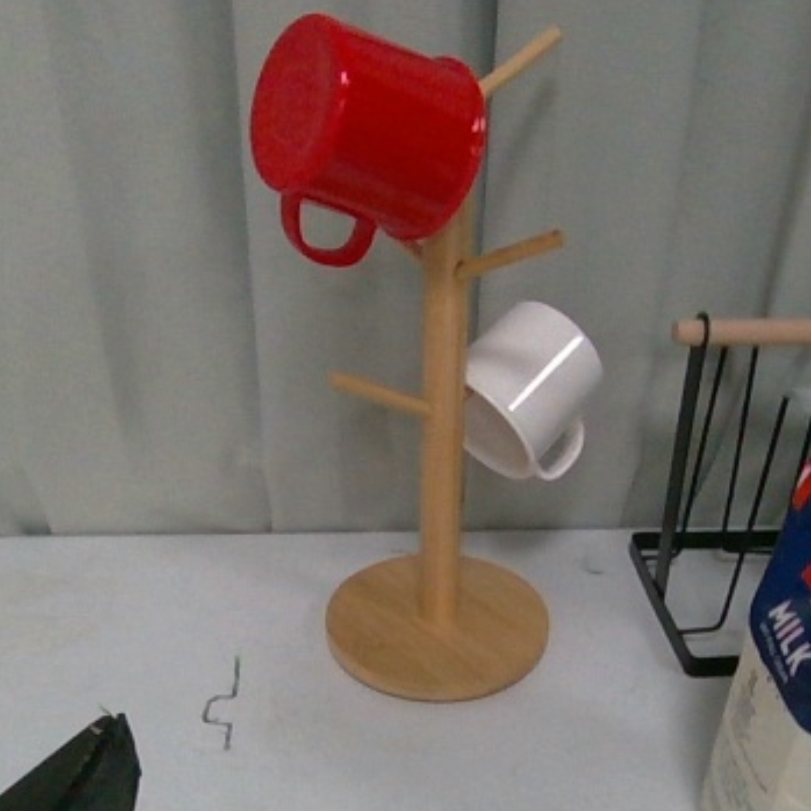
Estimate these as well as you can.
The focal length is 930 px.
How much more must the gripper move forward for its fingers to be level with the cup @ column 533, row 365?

I'd say 37.0 cm.

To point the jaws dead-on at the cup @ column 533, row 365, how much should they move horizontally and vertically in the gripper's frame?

It's 4.8 cm to the right and 9.3 cm down in the gripper's frame.

